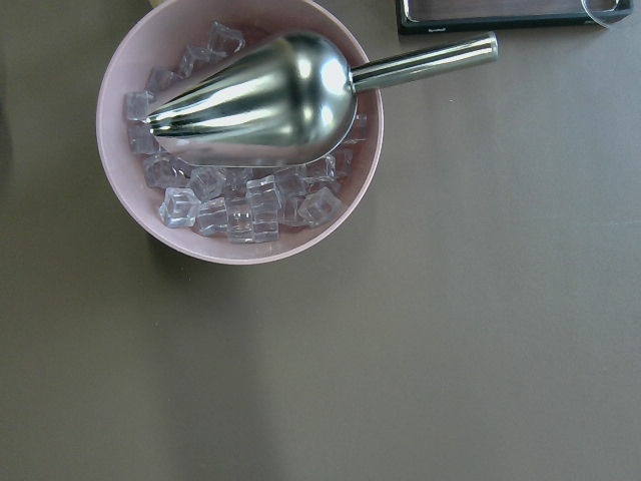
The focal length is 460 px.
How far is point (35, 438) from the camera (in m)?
0.41
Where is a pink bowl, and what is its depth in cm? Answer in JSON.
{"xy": [178, 24], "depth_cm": 34.5}
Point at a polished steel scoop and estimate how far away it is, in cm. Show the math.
Position in the image: (278, 105)
Endpoints: (299, 32), (347, 134)
Span in pixels = sqrt((347 - 299)**2 + (134 - 32)**2) = 113 px
Actual span ~ 7.4 cm
Depth = focal length * actual span / span in pixels = 460 * 7.4 / 113 = 30.1 cm
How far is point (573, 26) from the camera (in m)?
0.43
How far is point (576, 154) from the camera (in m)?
0.43
